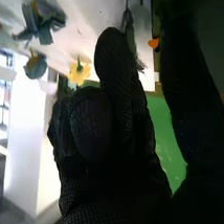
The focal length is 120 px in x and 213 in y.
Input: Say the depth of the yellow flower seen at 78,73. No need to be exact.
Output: approximately 0.2 m
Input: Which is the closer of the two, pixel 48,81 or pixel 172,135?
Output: pixel 172,135
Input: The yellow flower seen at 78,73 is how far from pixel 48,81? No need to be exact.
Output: approximately 2.7 m
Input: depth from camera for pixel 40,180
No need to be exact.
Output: approximately 2.7 m
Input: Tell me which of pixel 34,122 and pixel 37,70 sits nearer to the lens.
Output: pixel 37,70
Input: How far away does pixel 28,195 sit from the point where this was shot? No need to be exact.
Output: approximately 2.8 m
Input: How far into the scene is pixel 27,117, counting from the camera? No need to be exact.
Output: approximately 2.8 m
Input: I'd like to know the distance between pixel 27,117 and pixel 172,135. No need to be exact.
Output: approximately 3.0 m
